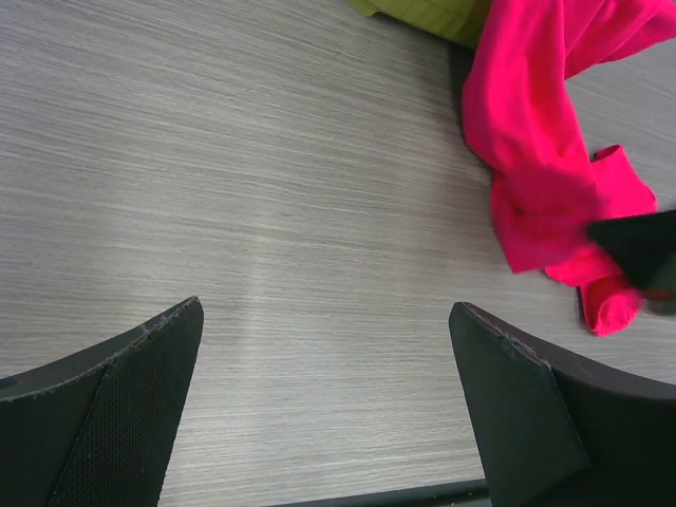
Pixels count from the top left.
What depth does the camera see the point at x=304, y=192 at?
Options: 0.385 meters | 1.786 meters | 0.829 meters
0.385 meters
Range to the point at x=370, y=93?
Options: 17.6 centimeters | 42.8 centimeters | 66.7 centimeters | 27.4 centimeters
42.8 centimeters
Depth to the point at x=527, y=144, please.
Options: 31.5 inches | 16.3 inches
16.3 inches
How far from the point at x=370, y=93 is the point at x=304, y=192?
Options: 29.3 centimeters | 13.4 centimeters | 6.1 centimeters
13.4 centimeters
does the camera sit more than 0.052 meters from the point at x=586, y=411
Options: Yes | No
Yes
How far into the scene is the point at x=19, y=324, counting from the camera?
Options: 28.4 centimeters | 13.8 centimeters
28.4 centimeters
